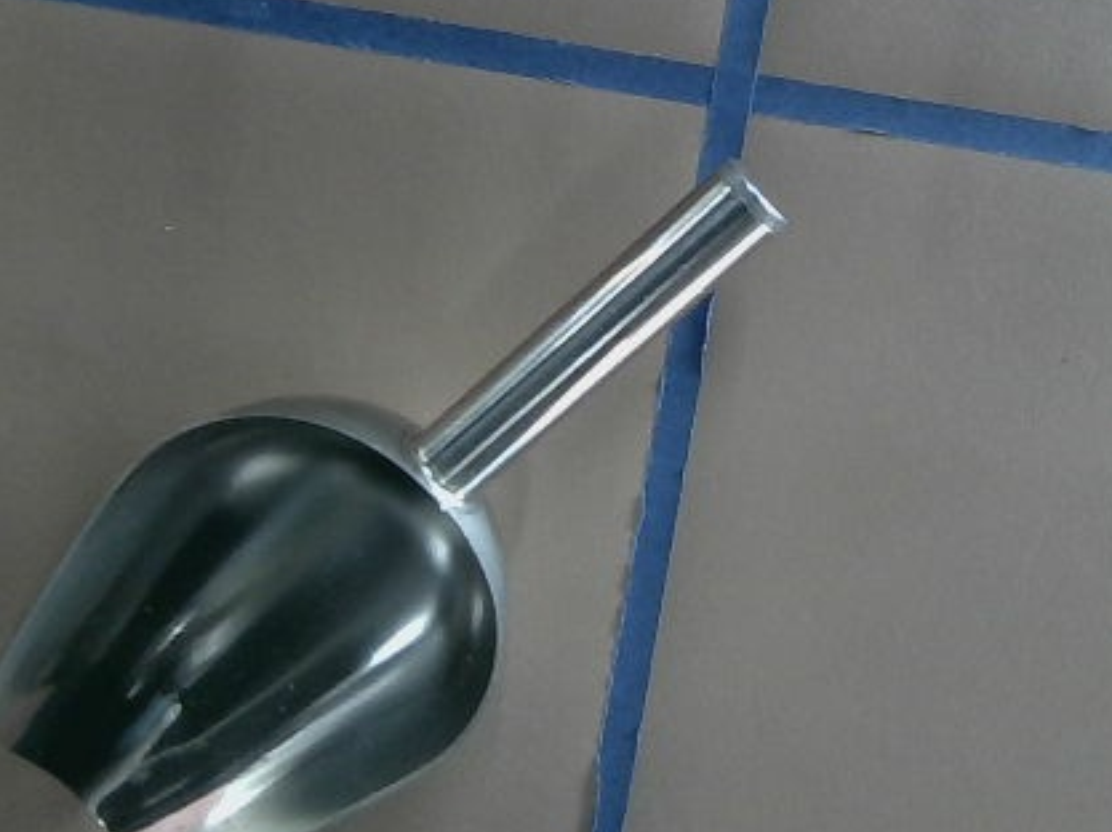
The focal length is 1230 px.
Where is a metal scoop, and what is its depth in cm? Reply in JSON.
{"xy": [260, 649], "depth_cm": 29.5}
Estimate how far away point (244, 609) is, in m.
0.293
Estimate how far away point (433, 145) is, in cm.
30.7
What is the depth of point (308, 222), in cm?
30.9
